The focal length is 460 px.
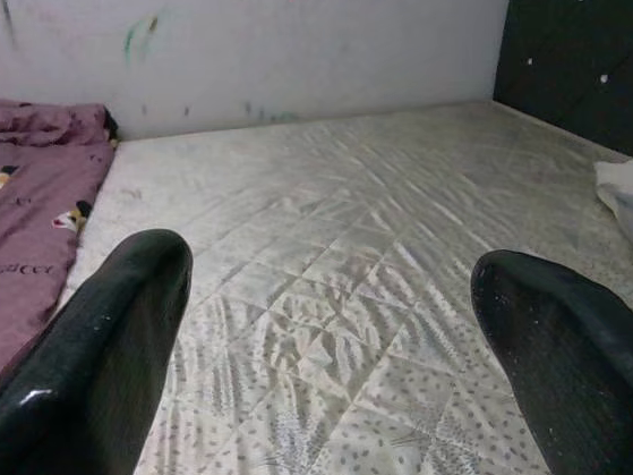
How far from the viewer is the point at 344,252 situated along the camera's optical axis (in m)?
0.802

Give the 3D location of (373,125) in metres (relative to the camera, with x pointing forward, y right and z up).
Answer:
(1.371, 0.167, 0.332)

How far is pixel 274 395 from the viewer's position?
0.546 metres

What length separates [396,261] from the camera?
77.7 centimetres

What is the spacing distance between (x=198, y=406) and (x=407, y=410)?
0.790ft

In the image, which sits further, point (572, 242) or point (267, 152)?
point (267, 152)

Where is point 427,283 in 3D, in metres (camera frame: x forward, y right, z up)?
(0.725, 0.173, -0.073)

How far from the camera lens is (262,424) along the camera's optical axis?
1.679 feet

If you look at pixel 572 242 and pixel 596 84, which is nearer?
pixel 572 242

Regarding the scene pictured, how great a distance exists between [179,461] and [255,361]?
153 mm

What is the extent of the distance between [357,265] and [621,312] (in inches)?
27.46

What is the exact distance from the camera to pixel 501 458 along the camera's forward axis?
1.556 feet

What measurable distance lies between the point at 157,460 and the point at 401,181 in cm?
75.5

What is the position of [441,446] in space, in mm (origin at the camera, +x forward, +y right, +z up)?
(488, 132, -221)

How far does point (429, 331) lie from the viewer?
633 millimetres

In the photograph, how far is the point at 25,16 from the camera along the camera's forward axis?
3.596 feet

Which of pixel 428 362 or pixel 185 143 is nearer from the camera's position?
pixel 428 362

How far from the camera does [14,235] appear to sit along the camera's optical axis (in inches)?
31.95

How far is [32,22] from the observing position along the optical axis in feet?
3.627

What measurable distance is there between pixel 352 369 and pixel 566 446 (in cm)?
52.3

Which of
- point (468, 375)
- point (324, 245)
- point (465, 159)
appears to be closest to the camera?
point (468, 375)

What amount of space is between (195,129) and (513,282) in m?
1.358

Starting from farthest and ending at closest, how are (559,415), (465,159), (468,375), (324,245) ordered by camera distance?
(465,159) → (324,245) → (468,375) → (559,415)
